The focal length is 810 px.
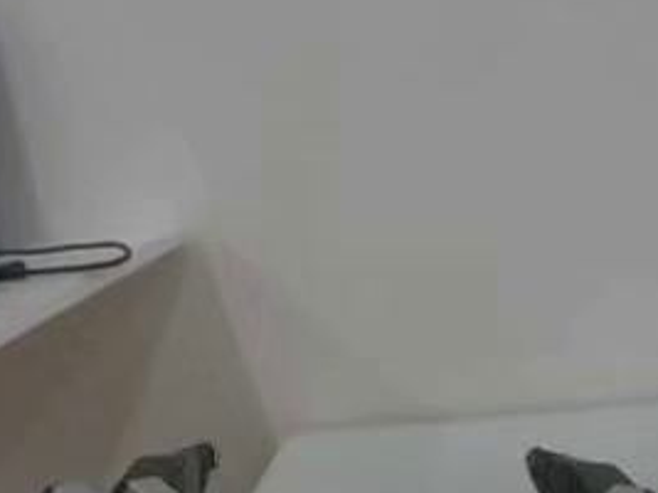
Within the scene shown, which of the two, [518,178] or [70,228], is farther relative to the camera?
[70,228]

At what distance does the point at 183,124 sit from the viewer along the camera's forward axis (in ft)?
2.372

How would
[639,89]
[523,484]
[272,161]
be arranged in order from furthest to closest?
1. [272,161]
2. [639,89]
3. [523,484]

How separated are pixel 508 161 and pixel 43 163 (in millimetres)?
422

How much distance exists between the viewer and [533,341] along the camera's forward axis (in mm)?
695

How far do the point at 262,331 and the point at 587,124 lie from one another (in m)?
0.334

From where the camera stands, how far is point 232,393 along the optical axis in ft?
2.482

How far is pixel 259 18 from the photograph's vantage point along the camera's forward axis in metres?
0.695

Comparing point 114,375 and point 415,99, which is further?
point 114,375

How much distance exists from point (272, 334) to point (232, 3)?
0.955 feet

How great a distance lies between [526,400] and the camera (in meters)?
0.703

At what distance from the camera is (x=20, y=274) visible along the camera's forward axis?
0.569m

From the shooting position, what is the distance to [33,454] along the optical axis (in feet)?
2.648

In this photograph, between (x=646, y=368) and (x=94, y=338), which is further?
(x=94, y=338)

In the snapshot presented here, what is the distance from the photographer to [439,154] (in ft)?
2.247

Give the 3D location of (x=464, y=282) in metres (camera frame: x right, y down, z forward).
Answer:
(0.117, 0.031, 0.698)

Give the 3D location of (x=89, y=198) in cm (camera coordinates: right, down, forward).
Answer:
(-22.0, -4.4, 75.1)

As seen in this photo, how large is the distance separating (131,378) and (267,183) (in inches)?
9.11

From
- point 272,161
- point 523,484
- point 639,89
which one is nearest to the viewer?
point 523,484

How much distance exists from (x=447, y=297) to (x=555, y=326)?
0.096 metres

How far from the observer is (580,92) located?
0.656 metres

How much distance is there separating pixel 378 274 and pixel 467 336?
9.4 centimetres

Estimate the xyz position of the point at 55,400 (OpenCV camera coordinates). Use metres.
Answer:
(-0.267, 0.150, 0.792)
